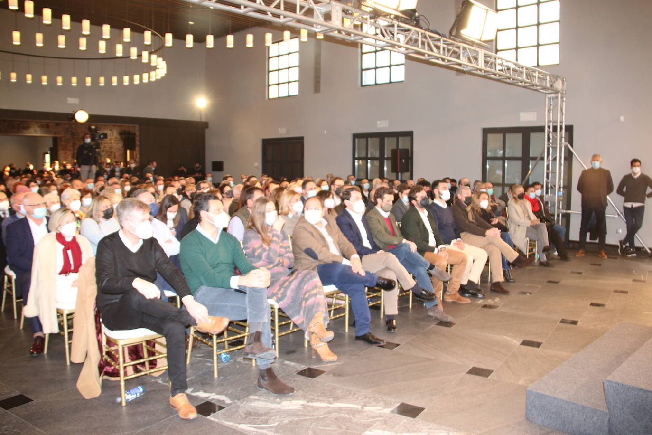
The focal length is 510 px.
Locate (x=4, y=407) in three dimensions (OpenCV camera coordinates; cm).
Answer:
(-196, 115, 312)

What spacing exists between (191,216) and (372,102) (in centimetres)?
825

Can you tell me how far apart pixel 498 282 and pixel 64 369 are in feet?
15.2

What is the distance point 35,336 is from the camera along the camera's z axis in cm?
406

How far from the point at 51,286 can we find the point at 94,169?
9.68 meters

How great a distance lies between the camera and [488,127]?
10.7 m

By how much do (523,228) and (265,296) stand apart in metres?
5.10

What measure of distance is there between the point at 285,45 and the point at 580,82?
831 centimetres

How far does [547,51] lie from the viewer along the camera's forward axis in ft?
32.7

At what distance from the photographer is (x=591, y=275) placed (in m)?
7.15

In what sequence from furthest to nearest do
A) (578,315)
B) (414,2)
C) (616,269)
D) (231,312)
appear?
(616,269) → (414,2) → (578,315) → (231,312)

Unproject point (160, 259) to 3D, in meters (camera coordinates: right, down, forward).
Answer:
(-1.07, 0.27, 3.31)

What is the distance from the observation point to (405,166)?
38.8ft

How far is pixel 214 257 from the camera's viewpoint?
362 cm

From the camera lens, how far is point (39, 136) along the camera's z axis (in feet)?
55.3

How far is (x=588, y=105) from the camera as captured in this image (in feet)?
31.0

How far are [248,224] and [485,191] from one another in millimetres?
4241

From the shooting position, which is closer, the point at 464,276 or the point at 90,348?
the point at 90,348

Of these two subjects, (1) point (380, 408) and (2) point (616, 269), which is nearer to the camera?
(1) point (380, 408)

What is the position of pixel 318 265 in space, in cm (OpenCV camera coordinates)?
(-6, 41, 440)

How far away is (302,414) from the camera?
121 inches

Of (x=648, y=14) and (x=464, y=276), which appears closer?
(x=464, y=276)

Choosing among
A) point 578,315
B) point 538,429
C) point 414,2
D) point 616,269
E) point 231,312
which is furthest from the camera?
point 616,269
